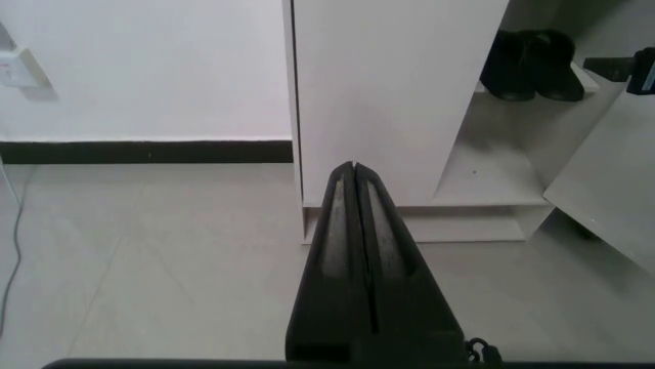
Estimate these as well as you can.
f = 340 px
* **front-most of pixel x=528, y=98, the floor at x=154, y=268:** pixel x=528, y=98
* **greater camera distance (pixel x=294, y=77, pixel x=169, y=111):** pixel x=169, y=111
* **camera range to pixel x=457, y=90:** 16.1 in
* **depth of pixel x=542, y=298:** 24.1 in
* **pixel x=230, y=90 depth (from camera):** 26.0 in
